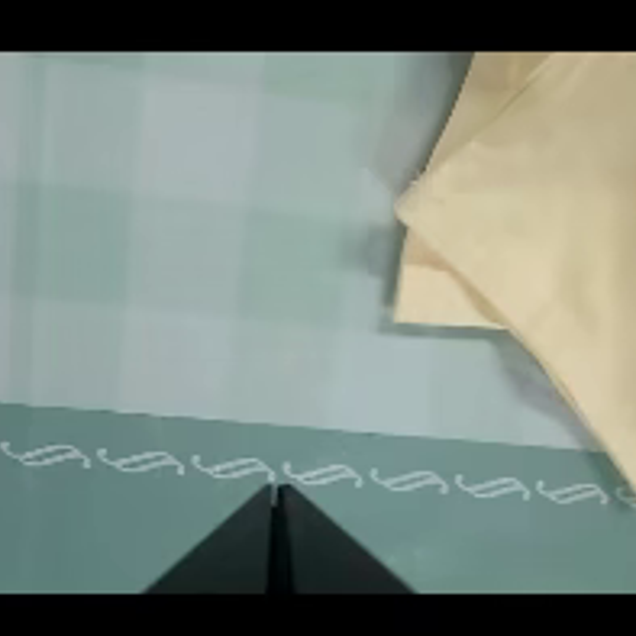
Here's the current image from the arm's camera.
[request] 13 centimetres — is pixel (324,185) closer than that to the camera?
[reply] no
[request] Tell me the distance between the camera and pixel (430,95). Answer in centimetres. Roughly is fine.
[reply] 28
[request] What's the depth of pixel (569,246) in this frame, in centimetres? Roughly is fine.
[reply] 31
[request] Please determine how far apart pixel (150,124) and pixel (127,498) are. Answer in centimetres. Roughly is fine.
[reply] 14
